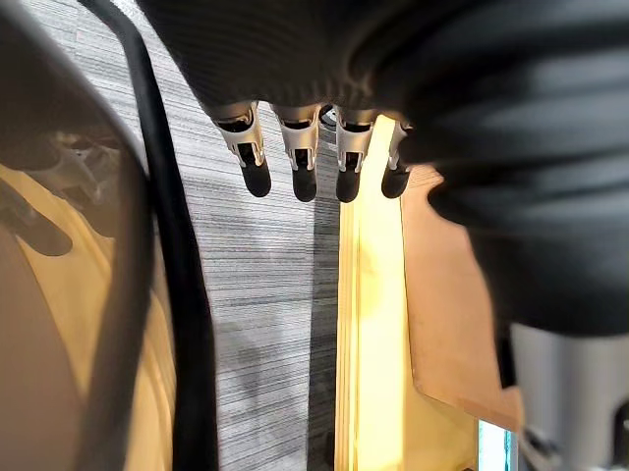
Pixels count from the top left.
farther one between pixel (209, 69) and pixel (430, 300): pixel (430, 300)
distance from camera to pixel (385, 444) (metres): 0.60
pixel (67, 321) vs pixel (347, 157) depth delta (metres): 0.04
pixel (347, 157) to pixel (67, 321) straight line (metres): 0.19
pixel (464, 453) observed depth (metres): 0.76
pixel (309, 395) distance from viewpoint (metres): 0.73
